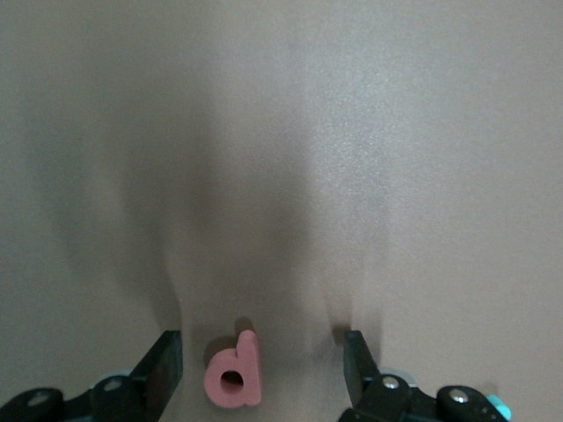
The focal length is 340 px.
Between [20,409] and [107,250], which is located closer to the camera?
[20,409]

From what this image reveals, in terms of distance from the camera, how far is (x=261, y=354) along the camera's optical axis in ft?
0.512

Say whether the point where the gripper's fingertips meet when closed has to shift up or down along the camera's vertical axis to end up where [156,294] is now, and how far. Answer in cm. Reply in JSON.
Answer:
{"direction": "up", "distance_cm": 2.7}

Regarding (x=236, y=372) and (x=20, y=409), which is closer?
(x=20, y=409)

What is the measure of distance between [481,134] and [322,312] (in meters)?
0.103

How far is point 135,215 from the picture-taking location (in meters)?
0.145

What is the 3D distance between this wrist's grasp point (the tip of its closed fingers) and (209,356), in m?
0.025

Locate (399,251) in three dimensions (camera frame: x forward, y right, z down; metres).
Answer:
(0.150, 0.051, 0.016)

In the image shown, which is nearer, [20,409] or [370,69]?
[20,409]

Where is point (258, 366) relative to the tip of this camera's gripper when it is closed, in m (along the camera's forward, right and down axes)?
(-0.016, -0.001, 0.004)

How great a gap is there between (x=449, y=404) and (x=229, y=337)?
3.63 inches

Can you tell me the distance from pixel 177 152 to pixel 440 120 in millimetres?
111

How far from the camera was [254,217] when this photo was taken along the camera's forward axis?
14.7 cm

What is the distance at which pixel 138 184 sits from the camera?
0.143m

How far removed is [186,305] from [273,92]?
99 millimetres

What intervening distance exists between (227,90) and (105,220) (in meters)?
0.076

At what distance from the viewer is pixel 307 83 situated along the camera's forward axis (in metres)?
0.139

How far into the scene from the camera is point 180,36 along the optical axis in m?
0.136

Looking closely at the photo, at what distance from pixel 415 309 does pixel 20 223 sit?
177 mm

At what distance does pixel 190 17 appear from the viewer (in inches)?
5.30

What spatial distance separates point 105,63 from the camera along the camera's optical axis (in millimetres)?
136

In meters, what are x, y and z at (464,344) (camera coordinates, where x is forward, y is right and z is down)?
(0.157, 0.084, 0.060)

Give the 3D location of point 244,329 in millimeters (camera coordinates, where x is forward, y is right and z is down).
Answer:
(154, -18, 52)

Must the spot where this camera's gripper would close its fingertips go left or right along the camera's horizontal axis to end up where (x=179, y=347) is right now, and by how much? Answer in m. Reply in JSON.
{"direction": "left", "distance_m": 0.036}

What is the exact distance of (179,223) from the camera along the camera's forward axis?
0.480 ft
